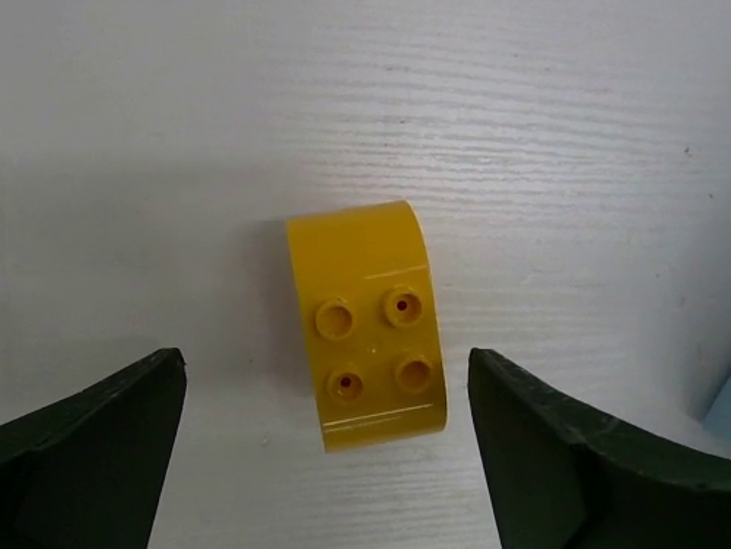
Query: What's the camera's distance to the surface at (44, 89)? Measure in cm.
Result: About 15.2 cm.
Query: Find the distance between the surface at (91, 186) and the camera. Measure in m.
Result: About 0.157 m.
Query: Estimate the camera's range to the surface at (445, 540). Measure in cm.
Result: About 18.5 cm.
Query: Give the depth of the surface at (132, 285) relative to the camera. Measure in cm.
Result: About 16.1 cm.
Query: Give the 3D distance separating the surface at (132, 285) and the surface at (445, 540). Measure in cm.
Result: About 12.8 cm.
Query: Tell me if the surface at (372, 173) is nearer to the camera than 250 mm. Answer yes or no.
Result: Yes.
